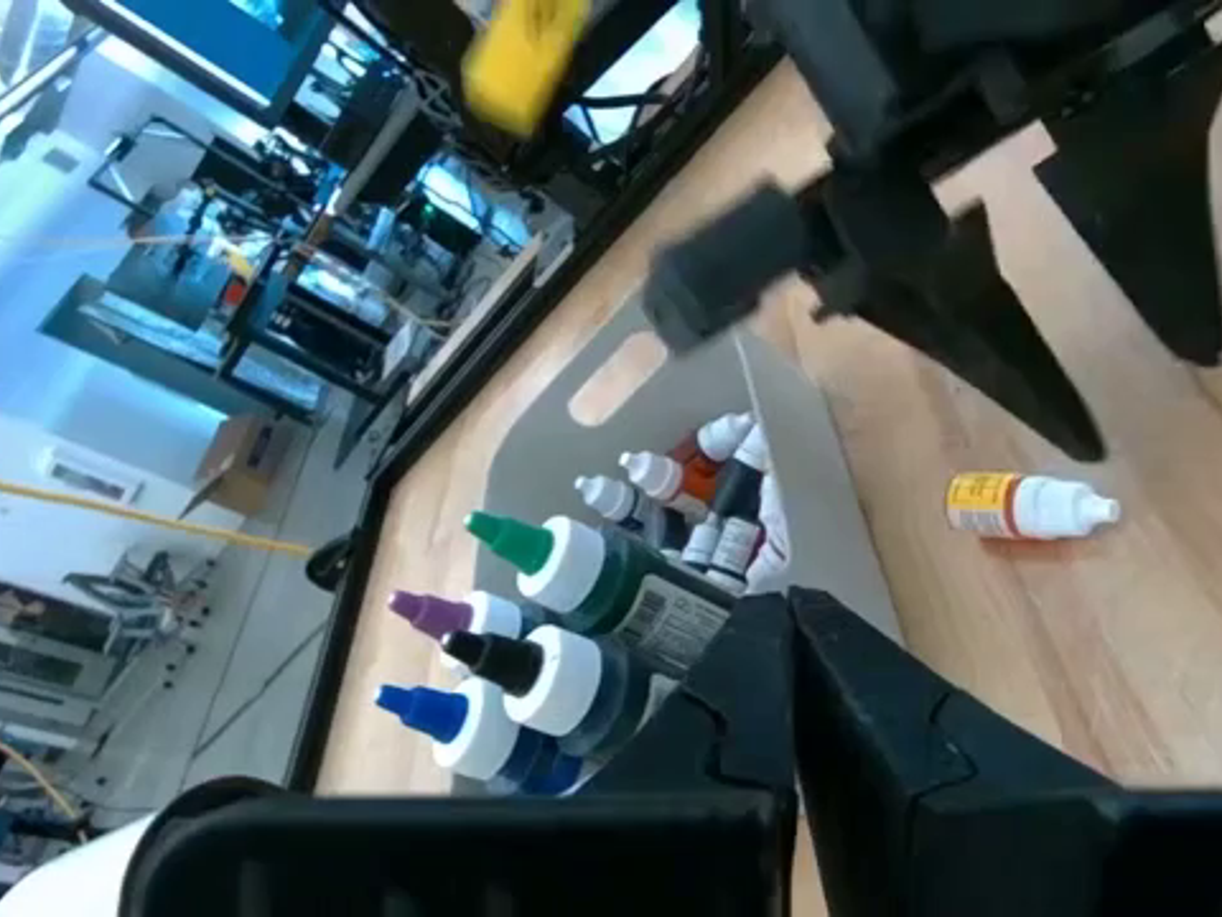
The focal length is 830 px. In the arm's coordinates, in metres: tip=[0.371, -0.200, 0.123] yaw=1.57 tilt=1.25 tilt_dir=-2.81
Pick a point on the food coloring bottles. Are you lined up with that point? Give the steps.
Food coloring bottles: at (619, 574)
Going straight down, the gripper lands at: (1167, 853)
Error right in the image ≈ -0.100 m
Error up in the image ≈ 0.086 m
Image right, in the arm's axes = (cos(yaw), sin(yaw)) = (cos(1.57), sin(1.57)) = (0.001, 1.000)
Image up, in the arm's axes = (-sin(yaw), cos(yaw)) = (-1.000, 0.001)
Move = error right × image right + error up × image up = -0.100 × (0.001, 1.000) + 0.086 × (-1.000, 0.001) = (-0.086, -0.100) m
Target = tip + move = (0.371, -0.200) + (-0.086, -0.100) = (0.285, -0.300) m
Length of the move = √((-0.086)² + (-0.100)²) = 0.132 m
Lined up (within 0.02 m)? 0.132 ≥ 0.02, so no
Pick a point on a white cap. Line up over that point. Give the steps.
White cap: at (1032, 510)
Going straight down, the gripper lands at: (1167, 853)
Error right in the image ≈ 0.002 m
Error up in the image ≈ 0.087 m
Image right, in the arm's axes = (cos(yaw), sin(yaw)) = (cos(1.57), sin(1.57)) = (0.001, 1.000)
Image up, in the arm's axes = (-sin(yaw), cos(yaw)) = (-1.000, 0.001)
Move = error right × image right + error up × image up = 0.002 × (0.001, 1.000) + 0.087 × (-1.000, 0.001) = (-0.087, 0.002) m
Target = tip + move = (0.371, -0.200) + (-0.087, 0.002) = (0.284, -0.198) m
Length of the move = √((-0.087)² + 0.002²) = 0.087 m
Lined up before the move (within 0.02 m)? 0.087 ≥ 0.02, so no
